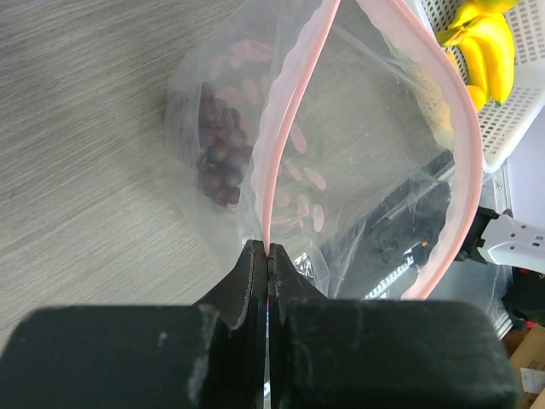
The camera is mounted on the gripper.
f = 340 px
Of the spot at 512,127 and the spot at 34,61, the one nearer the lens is the spot at 34,61.
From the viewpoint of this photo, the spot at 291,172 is 0.48 metres away.
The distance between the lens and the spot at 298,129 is 0.47 metres.
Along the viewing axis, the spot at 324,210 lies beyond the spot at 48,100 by 0.20 metres.
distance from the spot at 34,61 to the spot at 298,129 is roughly 0.31 metres
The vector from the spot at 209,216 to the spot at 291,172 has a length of 0.13 metres.
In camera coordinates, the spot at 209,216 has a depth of 0.42 metres.
